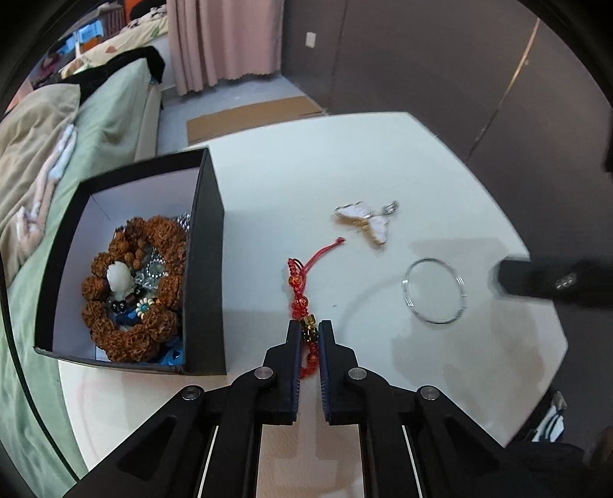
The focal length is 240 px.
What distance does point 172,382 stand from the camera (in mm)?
109

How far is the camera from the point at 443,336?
134mm

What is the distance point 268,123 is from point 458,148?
2.669ft

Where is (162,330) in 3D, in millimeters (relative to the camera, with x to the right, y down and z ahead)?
(-68, 30, 91)

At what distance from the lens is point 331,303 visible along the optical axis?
0.140m

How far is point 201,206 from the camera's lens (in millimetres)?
102

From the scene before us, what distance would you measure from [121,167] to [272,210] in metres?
0.114

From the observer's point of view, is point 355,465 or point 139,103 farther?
point 139,103

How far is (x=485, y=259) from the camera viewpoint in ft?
0.536

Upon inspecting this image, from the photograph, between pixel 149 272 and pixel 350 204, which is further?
pixel 350 204

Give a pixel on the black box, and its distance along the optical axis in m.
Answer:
[205,276], 0.104 m

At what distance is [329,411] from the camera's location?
0.222 ft

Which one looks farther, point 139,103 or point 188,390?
point 139,103

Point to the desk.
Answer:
[299,184]

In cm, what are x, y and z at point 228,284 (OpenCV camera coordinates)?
(-5.0, 1.1, 14.0)

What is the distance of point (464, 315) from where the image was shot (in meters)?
0.142

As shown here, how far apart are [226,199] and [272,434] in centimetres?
16.3

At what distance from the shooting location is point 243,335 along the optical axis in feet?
0.417

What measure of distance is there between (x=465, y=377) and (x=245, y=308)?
15.4 centimetres
